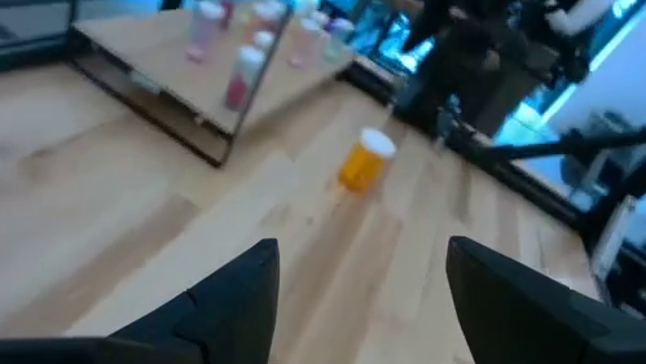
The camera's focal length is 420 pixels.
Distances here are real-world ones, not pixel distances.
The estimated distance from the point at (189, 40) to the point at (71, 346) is 18.8 in.
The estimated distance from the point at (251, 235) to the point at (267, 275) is 11.7 in.
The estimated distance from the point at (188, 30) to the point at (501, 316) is 20.8 in.
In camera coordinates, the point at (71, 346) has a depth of 1.4 in.
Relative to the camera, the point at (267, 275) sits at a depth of 3.5 in.
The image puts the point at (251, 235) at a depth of 15.0 in.
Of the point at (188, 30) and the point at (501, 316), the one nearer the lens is the point at (501, 316).
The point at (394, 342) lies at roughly 14.4 in from the camera.
